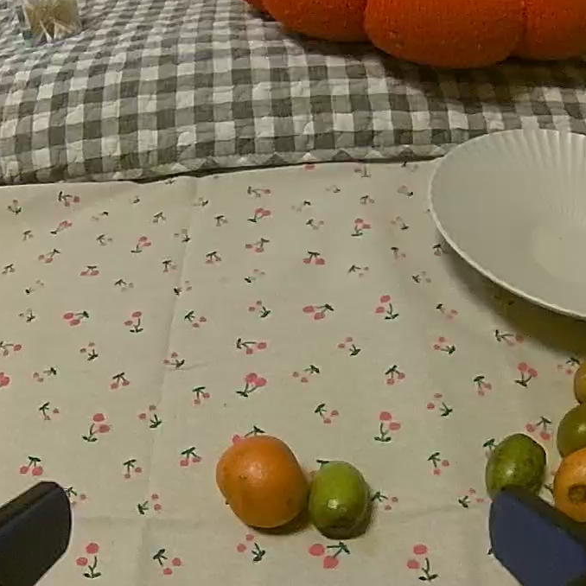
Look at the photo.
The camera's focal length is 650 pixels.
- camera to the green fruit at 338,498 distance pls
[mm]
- It's about 276 mm away.
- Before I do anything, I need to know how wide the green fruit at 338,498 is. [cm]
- Somewhere near 3.0 cm.
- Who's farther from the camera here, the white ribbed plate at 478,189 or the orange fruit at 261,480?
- The white ribbed plate, by depth.
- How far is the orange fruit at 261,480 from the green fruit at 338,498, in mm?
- Looks like 35 mm.
